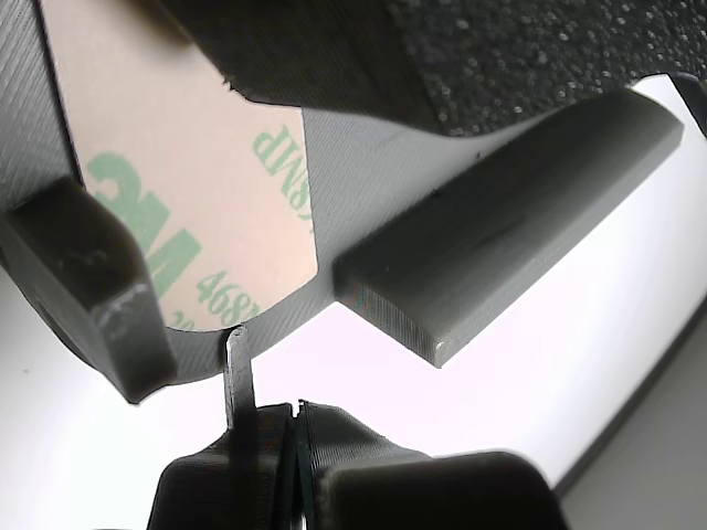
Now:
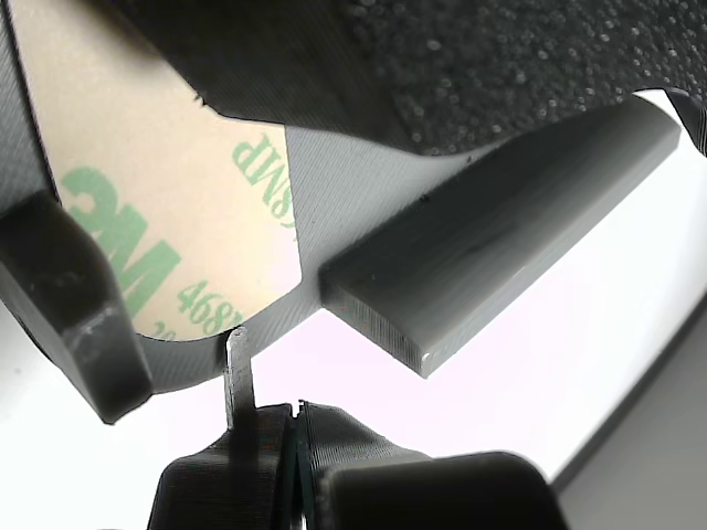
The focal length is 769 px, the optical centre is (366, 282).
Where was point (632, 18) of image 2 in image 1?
[646, 2]
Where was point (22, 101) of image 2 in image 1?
[49, 85]
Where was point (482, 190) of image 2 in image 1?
[491, 185]
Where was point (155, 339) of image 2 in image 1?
[173, 329]
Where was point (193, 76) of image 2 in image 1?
[222, 60]
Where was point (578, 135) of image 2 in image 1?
[584, 132]
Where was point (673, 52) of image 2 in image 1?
[684, 36]
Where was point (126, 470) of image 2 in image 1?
[134, 472]
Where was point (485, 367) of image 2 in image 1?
[488, 371]
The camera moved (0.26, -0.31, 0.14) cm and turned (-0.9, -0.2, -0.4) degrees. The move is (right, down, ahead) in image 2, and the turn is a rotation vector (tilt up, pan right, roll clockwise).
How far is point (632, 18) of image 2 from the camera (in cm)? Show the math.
In image 1: (646, 2)
Lens distortion: too large to triangulate
Depth by eye ≈ 5.2 cm
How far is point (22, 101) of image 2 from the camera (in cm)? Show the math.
In image 1: (49, 85)
Lens distortion: too large to triangulate
Depth by eye ≈ 6.5 cm
